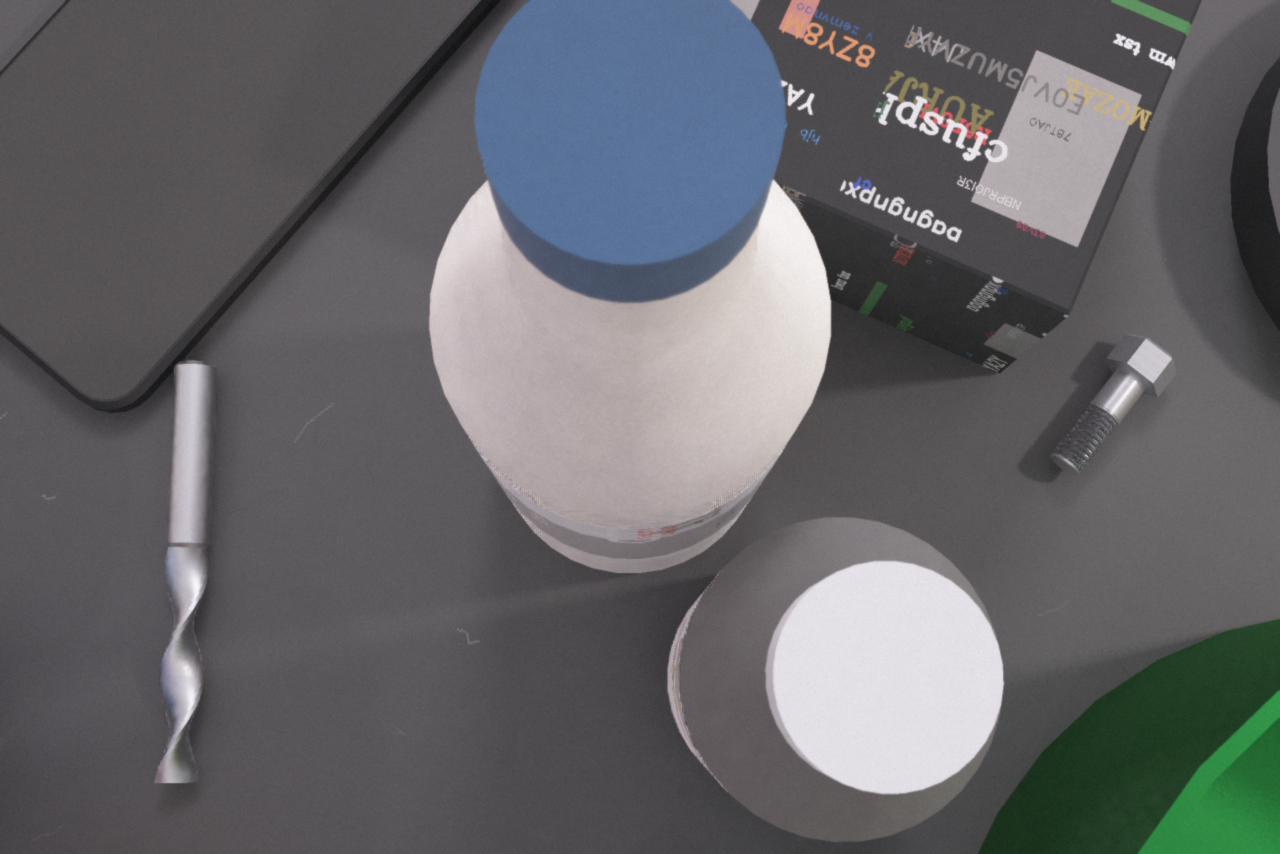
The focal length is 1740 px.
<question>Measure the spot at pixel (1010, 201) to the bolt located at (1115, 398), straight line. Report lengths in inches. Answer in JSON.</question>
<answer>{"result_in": 2.8}</answer>
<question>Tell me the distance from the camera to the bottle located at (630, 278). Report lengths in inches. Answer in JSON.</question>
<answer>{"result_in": 6.7}</answer>
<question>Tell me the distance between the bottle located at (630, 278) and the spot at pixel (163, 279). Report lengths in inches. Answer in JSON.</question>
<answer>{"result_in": 9.7}</answer>
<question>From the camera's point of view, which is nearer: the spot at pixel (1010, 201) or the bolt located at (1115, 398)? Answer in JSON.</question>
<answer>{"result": "spot at pixel (1010, 201)"}</answer>
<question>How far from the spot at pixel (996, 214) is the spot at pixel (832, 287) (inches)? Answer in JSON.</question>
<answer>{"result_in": 2.3}</answer>
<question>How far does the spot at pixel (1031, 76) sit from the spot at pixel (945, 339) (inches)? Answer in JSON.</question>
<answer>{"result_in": 2.8}</answer>
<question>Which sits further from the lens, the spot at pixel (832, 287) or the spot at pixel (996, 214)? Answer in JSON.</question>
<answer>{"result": "spot at pixel (832, 287)"}</answer>
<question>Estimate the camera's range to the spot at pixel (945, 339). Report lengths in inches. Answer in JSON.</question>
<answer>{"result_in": 15.4}</answer>
